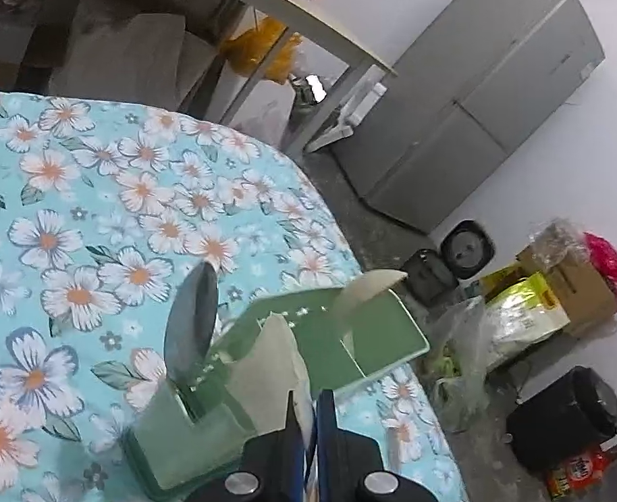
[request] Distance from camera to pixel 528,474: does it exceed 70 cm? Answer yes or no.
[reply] yes
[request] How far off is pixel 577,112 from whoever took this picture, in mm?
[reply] 1948
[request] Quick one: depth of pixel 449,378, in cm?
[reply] 131.6
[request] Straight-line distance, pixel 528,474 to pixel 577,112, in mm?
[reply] 1962
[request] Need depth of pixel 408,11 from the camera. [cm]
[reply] 204.3
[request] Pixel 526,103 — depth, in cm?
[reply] 190.4
